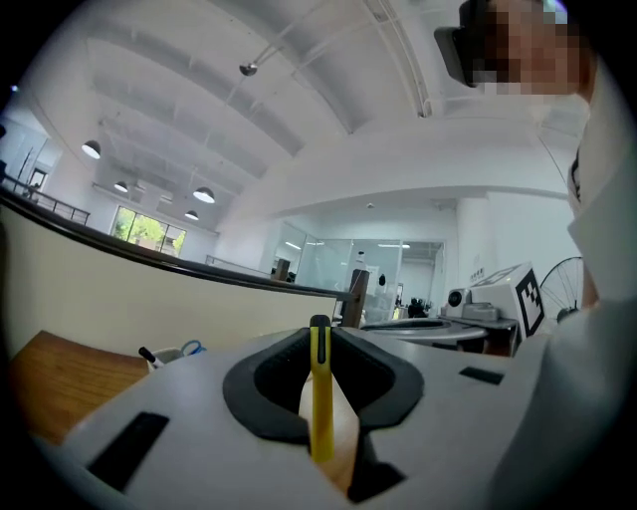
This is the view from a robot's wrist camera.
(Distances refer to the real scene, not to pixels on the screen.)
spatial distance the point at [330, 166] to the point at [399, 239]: 2.1 metres
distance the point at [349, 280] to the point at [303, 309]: 3.1 metres
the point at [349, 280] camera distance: 3.6 metres
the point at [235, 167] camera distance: 3.5 metres
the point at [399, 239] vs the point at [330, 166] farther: the point at [399, 239]
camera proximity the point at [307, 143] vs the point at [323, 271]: the point at [307, 143]
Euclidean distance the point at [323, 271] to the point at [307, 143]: 3.2 metres
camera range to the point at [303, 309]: 0.7 metres
